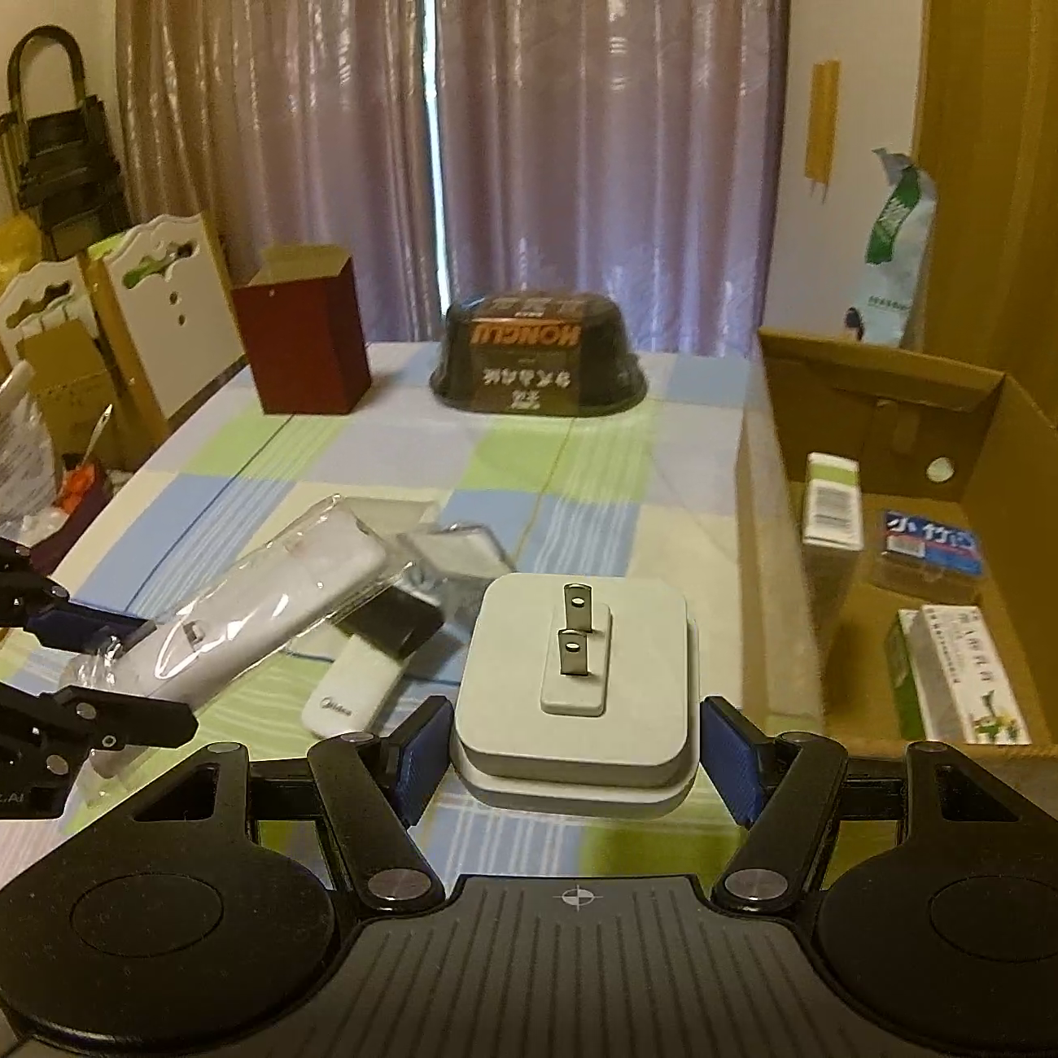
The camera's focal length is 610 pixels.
<question>When resizing the outline of the cardboard box at (300, 321) to match the white plug adapter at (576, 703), would a scale factor below 1 be an error?</question>
<answer>no</answer>
<question>If the white plug adapter were laid flat and centered on top of the cardboard box at (300, 321), would it overhang the edges?</question>
<answer>no</answer>
